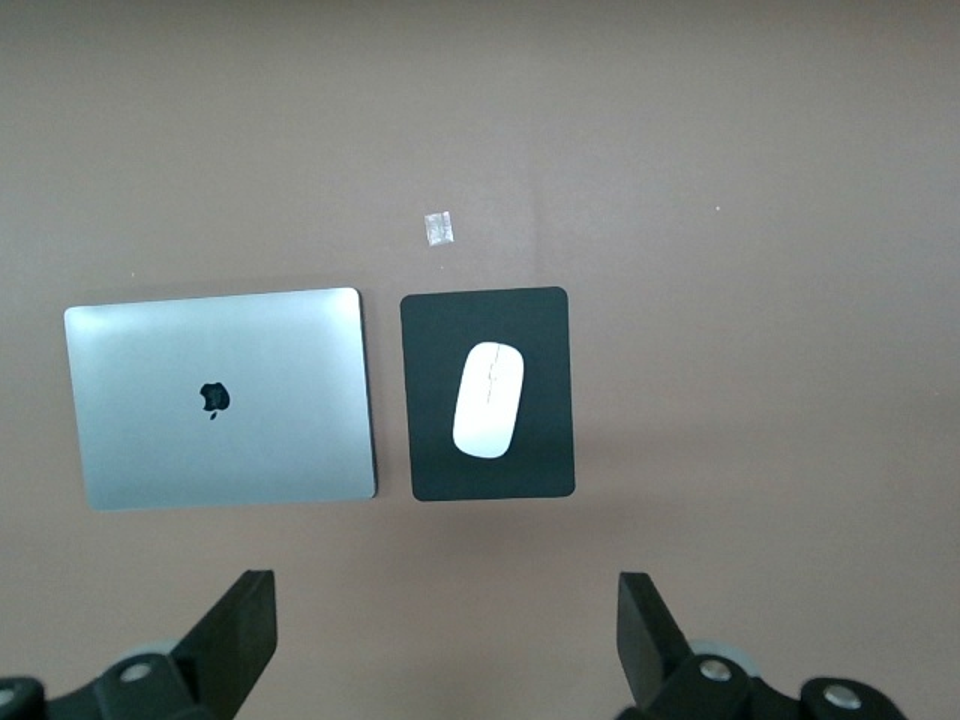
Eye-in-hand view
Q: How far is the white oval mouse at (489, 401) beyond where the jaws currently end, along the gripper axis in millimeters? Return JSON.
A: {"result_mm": 395}
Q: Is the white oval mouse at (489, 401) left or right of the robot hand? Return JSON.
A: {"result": "right"}
